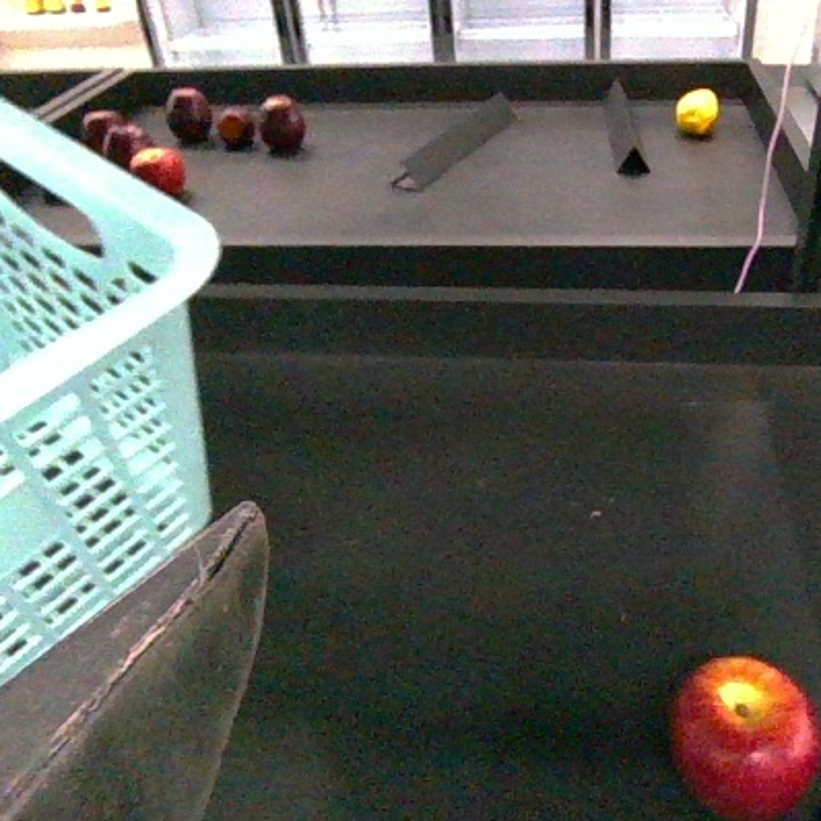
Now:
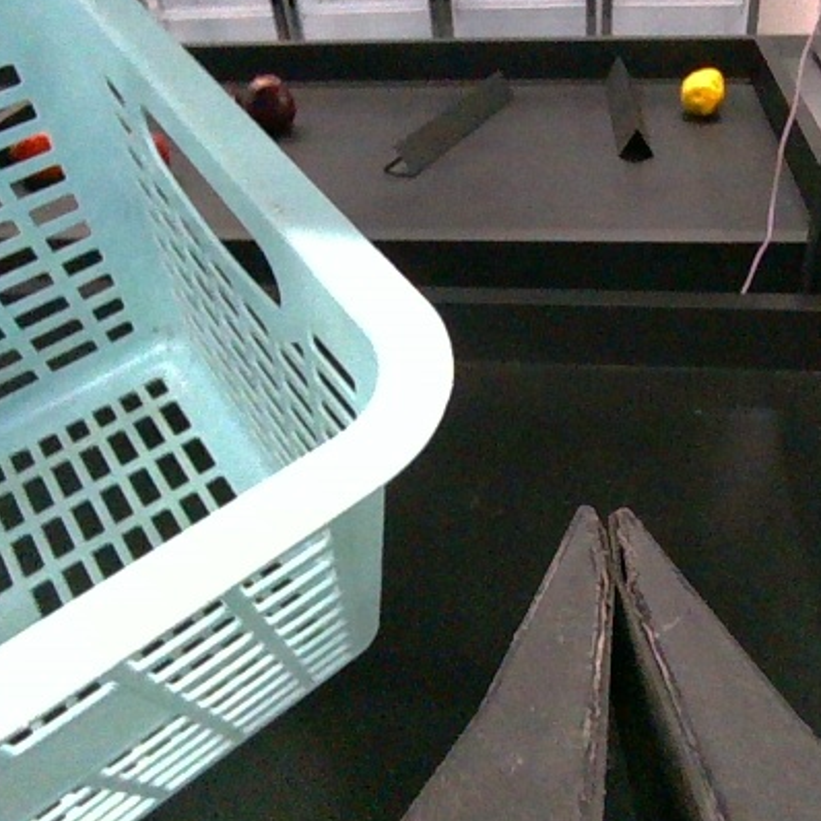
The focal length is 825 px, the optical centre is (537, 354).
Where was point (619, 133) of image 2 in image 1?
[617, 150]
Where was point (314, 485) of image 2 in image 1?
moved
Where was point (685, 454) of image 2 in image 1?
[680, 442]
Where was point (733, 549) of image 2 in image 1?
[725, 527]
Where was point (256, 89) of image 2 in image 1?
[268, 109]
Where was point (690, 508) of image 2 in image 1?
[684, 491]
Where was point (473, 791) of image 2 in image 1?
on the gripper
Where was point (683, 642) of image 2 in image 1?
on the gripper
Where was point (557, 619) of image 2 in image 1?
on the gripper
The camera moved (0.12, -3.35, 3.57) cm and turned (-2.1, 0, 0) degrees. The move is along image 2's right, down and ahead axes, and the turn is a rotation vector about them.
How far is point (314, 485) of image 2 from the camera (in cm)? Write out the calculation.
Same point in image 1: it moved, so can't triangulate
Estimated depth ≈ 16.9 cm
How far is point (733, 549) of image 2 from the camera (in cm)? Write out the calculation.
Same point in image 1: (725, 527)
Lens distortion: small
Corrected for the turn = (725, 527) rotated by (2.1, 0, 0) degrees = (724, 496)
Shift in y = 496 - 549 = -53 px
Pixels from centre = 496 - 354 = 142 px
Depth = (focal length * move down - pixels from centre * move ahead) / shift = (825 * (-3.35) - 142 * 3.57) / (-53) = (-2763.75 - 506.94) / (-53) = -3270.69 / (-53) = 61.7 cm
